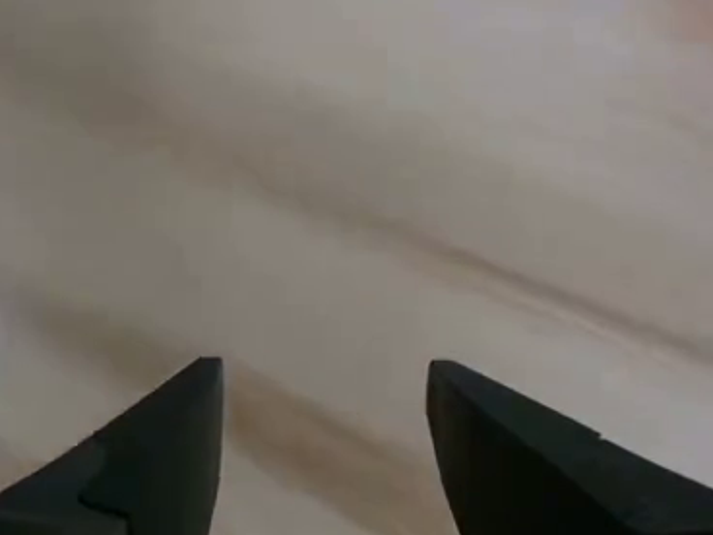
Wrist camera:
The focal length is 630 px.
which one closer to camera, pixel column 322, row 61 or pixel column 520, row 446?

Pixel column 520, row 446 is nearer.

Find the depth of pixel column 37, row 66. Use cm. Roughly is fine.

Roughly 20 cm from the viewpoint.

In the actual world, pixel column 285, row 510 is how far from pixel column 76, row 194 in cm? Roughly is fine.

It's about 12 cm.

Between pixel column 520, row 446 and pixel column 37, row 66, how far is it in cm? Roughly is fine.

About 20 cm apart.

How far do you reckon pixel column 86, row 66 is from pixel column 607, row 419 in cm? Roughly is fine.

approx 21 cm

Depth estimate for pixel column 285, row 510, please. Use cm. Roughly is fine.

Roughly 20 cm.

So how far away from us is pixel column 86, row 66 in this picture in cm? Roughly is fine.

That's 20 cm.

